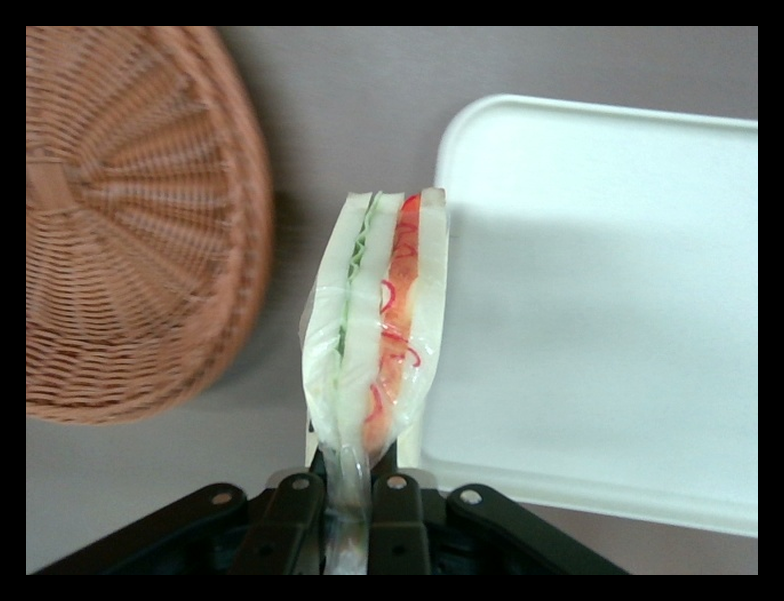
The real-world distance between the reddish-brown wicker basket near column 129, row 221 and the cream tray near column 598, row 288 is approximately 29.5 centimeters.
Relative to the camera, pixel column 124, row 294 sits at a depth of 29.4 centimeters.
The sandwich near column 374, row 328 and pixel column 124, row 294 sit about 23.7 centimeters from each other.
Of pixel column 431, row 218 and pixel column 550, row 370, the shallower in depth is pixel column 431, row 218.
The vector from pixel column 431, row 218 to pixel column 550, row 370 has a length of 17.6 centimeters.
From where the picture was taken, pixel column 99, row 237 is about 28.2 centimeters away.
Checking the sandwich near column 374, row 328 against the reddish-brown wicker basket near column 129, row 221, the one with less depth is the sandwich.
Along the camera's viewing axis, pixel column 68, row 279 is 29.5 centimeters out.
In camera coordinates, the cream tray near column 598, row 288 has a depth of 27.3 centimeters.
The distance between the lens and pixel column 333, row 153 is 26.1 centimeters.
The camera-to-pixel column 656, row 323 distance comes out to 27.8 centimeters.
